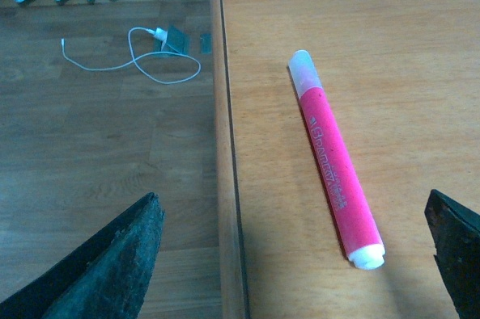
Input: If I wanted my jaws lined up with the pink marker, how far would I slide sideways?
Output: 2.7 centimetres to the right
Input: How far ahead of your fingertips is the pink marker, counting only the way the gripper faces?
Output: 5.1 centimetres
